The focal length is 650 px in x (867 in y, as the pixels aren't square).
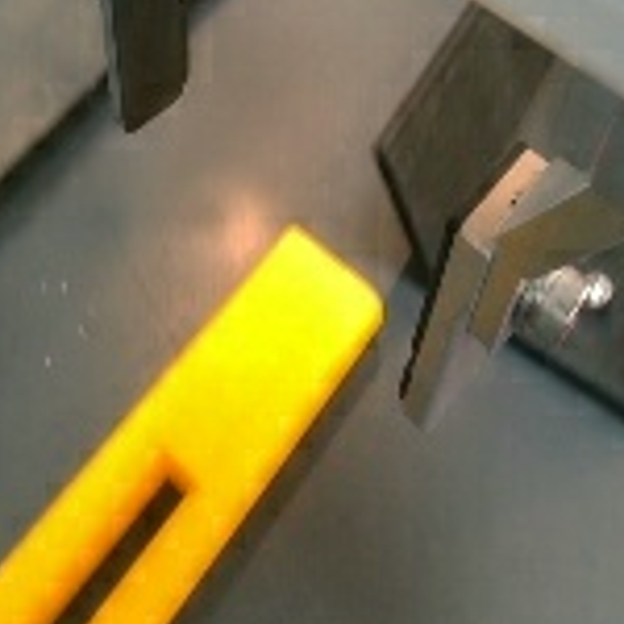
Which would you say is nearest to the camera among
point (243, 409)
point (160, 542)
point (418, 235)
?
point (160, 542)

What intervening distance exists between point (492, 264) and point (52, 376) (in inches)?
6.03

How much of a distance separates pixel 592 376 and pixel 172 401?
0.131 m

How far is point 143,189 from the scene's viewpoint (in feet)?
0.816

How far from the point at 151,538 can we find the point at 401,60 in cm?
19.5

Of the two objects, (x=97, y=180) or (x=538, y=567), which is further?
(x=97, y=180)

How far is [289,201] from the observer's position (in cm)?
25.1

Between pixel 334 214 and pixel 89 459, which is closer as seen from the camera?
pixel 89 459

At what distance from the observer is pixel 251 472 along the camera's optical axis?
180 millimetres

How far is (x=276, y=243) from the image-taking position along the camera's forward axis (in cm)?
24.1

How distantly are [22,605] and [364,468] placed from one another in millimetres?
101

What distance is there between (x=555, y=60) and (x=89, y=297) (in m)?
0.207

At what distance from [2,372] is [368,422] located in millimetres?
120

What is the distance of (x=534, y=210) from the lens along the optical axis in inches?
3.87

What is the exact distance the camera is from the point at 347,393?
0.211m

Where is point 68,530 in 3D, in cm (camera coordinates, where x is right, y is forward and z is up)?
(-6.5, 16.6, -4.4)

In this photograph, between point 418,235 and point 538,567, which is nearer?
point 538,567

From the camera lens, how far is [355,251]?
9.50 inches

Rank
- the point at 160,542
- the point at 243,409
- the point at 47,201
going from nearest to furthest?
the point at 160,542 → the point at 243,409 → the point at 47,201

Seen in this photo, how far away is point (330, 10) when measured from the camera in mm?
313

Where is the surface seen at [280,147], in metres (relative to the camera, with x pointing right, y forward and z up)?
(-0.013, 0.265, 0.049)

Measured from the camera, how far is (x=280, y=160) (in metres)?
0.262

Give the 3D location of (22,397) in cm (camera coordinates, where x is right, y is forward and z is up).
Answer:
(-9.3, 20.1, -2.1)
